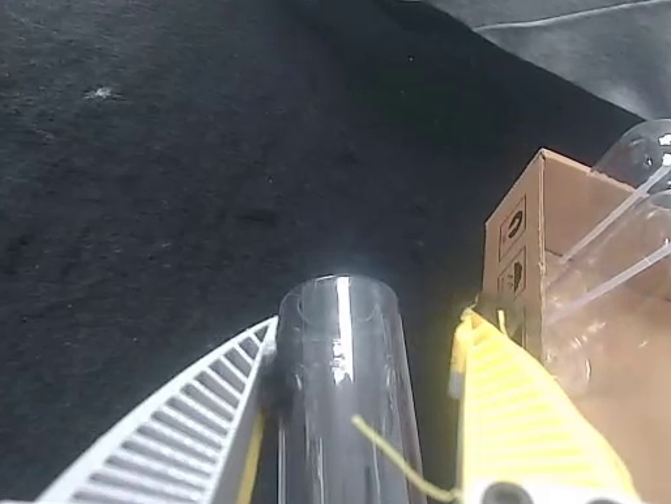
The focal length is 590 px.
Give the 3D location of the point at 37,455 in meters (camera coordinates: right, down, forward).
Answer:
(-0.089, 0.060, 0.183)

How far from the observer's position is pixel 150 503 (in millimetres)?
79

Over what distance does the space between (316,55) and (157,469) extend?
29.8 cm

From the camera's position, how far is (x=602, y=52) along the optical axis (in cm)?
39.7

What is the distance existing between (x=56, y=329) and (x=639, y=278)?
211 mm

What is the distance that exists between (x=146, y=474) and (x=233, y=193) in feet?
0.620

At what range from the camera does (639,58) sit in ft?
1.274

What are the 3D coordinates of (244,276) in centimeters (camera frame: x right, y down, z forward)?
(-3.7, 1.0, 24.1)

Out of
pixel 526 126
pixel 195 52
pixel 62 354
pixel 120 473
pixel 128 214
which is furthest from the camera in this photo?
pixel 526 126

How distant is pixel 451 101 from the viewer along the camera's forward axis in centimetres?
36.3

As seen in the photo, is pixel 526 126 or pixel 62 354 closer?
pixel 62 354

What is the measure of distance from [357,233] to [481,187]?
0.090 metres

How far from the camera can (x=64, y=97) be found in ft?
0.872

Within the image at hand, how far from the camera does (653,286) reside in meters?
0.217

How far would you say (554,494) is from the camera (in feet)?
0.253

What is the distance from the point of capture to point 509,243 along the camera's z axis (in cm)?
26.7

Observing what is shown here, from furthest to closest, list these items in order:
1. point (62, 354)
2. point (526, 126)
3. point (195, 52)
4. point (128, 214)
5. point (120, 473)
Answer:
point (526, 126) > point (195, 52) > point (128, 214) > point (62, 354) > point (120, 473)

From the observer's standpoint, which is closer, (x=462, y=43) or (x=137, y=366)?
(x=137, y=366)

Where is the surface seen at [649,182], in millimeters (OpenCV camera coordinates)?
(121, -27, 227)

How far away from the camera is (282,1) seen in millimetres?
367

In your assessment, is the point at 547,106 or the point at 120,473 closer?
the point at 120,473

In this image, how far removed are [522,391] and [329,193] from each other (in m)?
0.191

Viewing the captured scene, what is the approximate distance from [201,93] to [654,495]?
0.881ft
